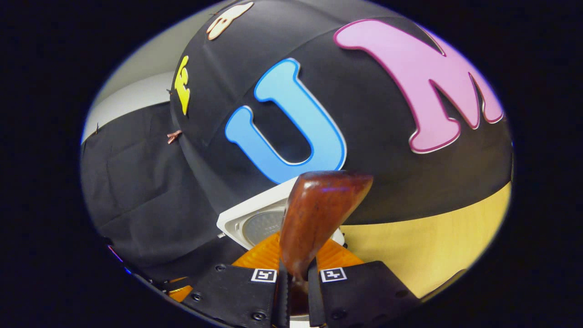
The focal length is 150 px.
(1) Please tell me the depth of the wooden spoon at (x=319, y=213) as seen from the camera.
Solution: 0.062 m
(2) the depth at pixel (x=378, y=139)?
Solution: 0.227 m
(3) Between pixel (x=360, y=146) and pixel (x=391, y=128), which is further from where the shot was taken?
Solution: pixel (x=360, y=146)
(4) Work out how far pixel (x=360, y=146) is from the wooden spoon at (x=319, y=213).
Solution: 0.233 m
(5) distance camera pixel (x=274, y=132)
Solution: 0.328 m
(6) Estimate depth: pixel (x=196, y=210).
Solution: 0.671 m
